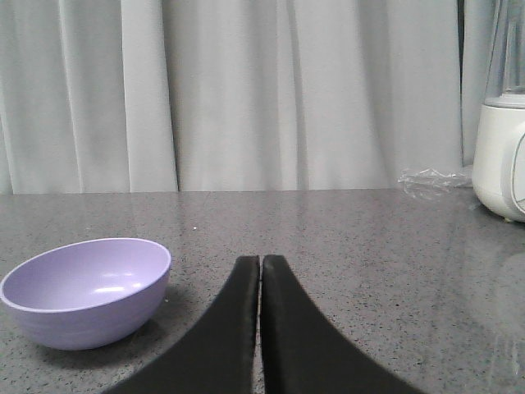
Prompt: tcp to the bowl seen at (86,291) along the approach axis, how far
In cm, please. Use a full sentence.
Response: The forward offset of the bowl seen at (86,291) from the gripper's fingertips along the gripper's axis is 22.5 centimeters.

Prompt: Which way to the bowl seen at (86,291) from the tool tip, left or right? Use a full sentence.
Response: For alignment with the bowl seen at (86,291), the direction of travel is left.

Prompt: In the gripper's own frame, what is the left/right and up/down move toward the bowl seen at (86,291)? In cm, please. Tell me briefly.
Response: Shift 16.2 centimeters left and 16.2 centimeters down.

